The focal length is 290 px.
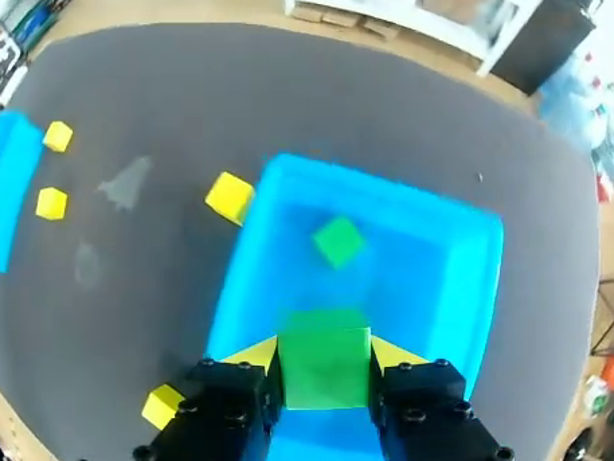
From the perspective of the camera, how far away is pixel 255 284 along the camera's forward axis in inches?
8.81

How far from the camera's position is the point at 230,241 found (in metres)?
0.241

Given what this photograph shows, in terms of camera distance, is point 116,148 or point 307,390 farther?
point 116,148

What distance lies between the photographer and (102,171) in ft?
0.872

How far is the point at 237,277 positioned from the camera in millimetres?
165

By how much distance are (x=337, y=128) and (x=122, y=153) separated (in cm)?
24.2

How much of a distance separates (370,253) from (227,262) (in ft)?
0.394

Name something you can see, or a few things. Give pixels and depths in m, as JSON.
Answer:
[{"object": "green cube", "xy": [325, 363], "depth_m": 0.095}]

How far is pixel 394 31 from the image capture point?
3.708ft

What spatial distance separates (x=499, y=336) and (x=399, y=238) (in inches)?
5.48

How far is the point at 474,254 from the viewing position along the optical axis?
183 mm

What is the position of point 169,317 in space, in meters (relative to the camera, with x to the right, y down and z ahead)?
(-0.126, 0.078, 0.229)

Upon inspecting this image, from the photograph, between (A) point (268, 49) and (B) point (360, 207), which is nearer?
(B) point (360, 207)

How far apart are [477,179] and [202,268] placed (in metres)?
0.275

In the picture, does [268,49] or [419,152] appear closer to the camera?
[419,152]

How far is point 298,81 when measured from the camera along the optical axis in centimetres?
27.6

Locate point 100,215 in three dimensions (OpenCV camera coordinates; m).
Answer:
(-0.231, -0.018, 0.254)

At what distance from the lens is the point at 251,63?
0.935ft
